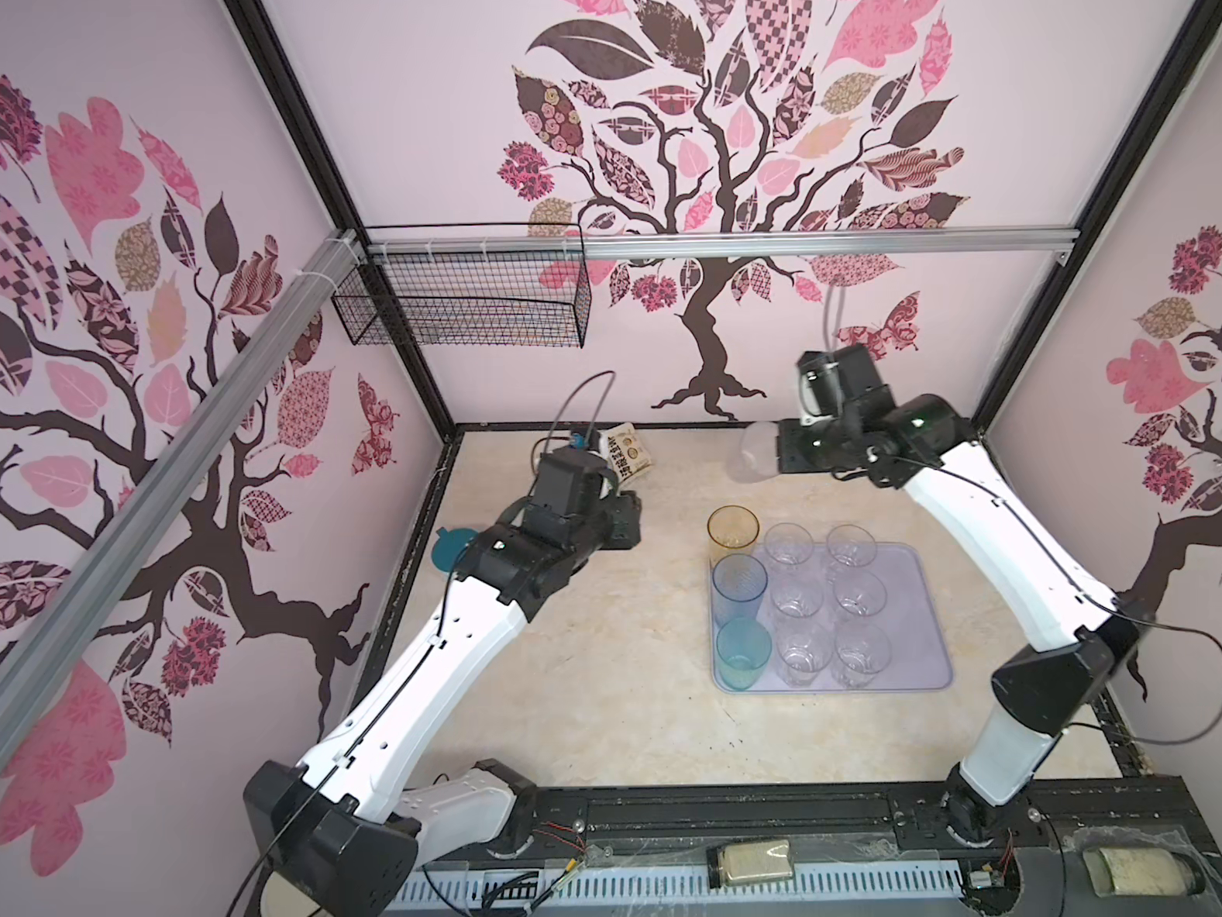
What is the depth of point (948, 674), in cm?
88.2
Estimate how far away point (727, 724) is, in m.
0.847
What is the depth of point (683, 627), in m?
0.938
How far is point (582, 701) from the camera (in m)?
0.870
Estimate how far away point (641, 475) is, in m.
1.128
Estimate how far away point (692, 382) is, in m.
1.206
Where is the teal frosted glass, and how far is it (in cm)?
(741, 646), 88.8 cm
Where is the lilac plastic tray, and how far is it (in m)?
(823, 616), 0.949 m
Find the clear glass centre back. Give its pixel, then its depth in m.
(862, 656), 0.893 m
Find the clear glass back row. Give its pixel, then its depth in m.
(861, 593), 0.965 m
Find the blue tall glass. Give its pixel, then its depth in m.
(735, 575), 0.904 m
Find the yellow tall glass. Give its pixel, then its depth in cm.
(732, 529), 90.8 cm
